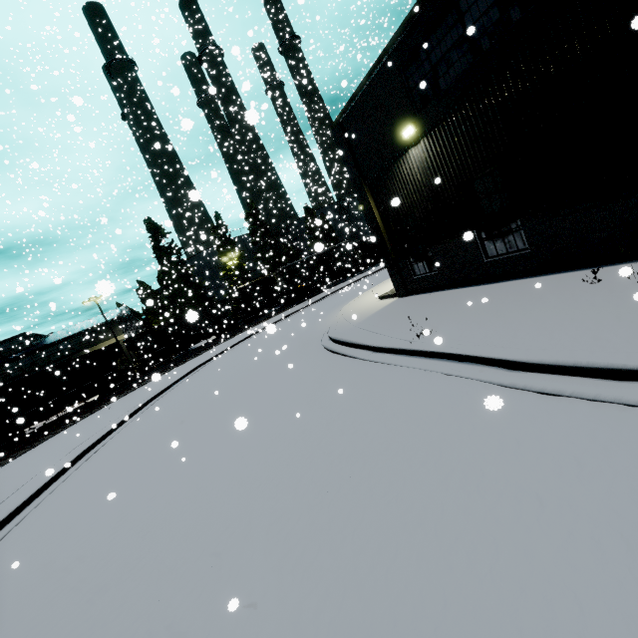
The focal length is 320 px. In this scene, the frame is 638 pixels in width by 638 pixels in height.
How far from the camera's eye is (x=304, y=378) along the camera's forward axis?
9836mm

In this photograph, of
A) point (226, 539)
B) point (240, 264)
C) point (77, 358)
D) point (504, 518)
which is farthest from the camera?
point (240, 264)

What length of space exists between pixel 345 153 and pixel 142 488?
1339 centimetres

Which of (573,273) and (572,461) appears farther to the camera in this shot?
(573,273)

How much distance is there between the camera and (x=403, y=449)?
14.9 ft

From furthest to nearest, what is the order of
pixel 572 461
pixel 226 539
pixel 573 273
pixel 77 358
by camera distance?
pixel 77 358 → pixel 573 273 → pixel 226 539 → pixel 572 461

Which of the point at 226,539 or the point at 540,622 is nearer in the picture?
the point at 540,622

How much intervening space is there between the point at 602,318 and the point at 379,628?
5.46 meters

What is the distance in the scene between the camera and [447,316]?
877 centimetres

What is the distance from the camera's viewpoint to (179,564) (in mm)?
4215

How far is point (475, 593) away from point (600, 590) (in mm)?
828

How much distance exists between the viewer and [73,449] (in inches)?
511

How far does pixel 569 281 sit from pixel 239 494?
830 cm

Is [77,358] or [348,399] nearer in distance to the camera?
[348,399]

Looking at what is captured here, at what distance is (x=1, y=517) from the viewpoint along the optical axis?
836cm

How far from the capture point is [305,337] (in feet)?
54.6

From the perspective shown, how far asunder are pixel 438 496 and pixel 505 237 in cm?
839

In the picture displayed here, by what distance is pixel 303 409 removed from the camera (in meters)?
7.53

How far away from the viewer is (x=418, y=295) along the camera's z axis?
13.2m

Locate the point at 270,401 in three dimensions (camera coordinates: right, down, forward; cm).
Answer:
(-138, 234, 909)

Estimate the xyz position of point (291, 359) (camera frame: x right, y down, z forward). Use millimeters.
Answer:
(-1122, 1652, 13055)

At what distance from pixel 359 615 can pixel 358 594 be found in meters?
0.19

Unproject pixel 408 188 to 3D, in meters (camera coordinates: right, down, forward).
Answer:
(3.23, -4.70, 11.53)
